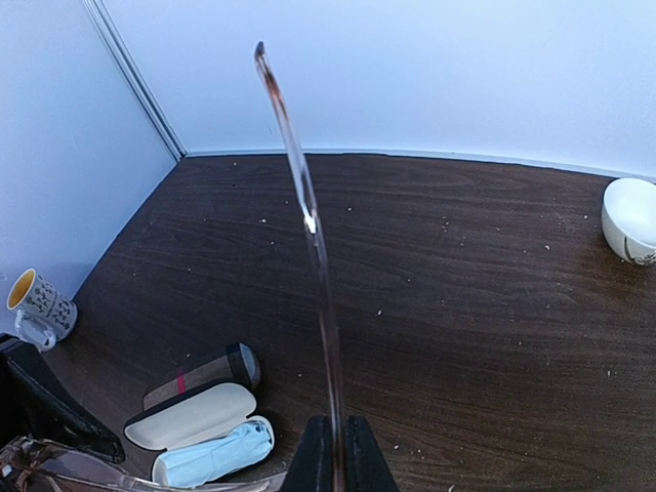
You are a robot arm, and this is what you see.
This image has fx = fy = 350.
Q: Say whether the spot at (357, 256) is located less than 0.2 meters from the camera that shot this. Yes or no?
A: no
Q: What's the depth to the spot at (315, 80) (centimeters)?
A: 54.5 centimeters
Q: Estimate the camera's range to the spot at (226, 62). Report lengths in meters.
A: 0.571 meters
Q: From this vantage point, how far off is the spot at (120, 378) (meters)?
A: 0.410 meters
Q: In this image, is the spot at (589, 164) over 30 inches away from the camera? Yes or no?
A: no
